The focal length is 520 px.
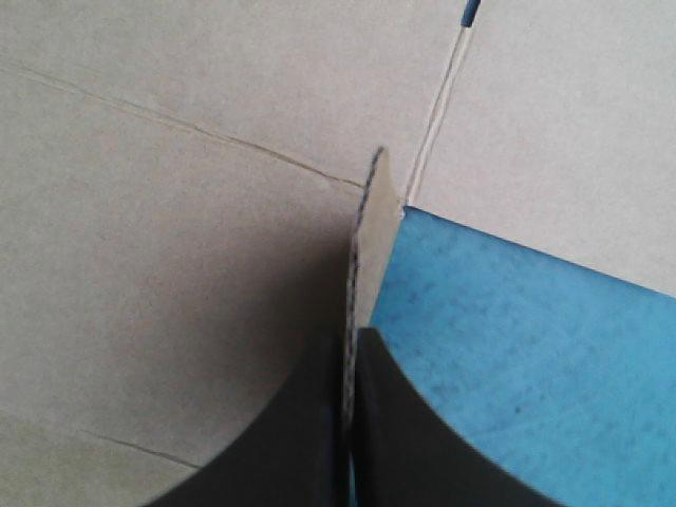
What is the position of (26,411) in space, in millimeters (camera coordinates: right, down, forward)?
(-106, 62, 179)

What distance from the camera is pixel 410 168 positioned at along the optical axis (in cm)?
18.2

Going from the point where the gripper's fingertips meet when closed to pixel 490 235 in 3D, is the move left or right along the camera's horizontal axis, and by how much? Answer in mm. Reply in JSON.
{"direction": "right", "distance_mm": 53}

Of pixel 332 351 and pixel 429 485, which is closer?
pixel 429 485

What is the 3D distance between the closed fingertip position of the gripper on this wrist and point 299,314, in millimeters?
62

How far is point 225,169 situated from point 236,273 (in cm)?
3.6

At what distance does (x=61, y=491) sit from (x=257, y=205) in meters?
0.120

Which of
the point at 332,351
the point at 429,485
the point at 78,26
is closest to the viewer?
the point at 429,485

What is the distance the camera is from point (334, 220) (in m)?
0.181

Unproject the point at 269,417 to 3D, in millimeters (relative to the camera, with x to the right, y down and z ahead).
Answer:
(-11, 30, 82)

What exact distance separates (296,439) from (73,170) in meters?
0.139

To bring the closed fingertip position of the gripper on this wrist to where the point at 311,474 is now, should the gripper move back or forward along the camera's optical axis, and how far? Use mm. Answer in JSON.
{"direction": "back", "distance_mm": 56}

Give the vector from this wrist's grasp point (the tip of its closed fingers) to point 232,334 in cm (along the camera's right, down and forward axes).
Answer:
(-3.8, 0.4, 6.0)

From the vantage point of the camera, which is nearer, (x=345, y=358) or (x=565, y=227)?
(x=345, y=358)

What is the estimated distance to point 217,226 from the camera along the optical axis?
0.588 ft

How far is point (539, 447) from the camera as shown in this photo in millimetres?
191

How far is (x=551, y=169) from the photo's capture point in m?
0.184

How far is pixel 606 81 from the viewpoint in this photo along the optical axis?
0.183 metres

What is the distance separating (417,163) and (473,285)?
0.048m

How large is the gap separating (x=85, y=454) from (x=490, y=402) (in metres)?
0.143

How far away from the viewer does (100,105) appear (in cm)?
17.5

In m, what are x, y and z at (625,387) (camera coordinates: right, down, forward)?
(0.105, 0.057, 0.191)

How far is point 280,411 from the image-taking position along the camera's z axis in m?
0.084

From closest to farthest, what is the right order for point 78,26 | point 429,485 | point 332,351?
point 429,485 < point 332,351 < point 78,26

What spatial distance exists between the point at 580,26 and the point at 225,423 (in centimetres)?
18.4

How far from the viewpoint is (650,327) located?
0.190m
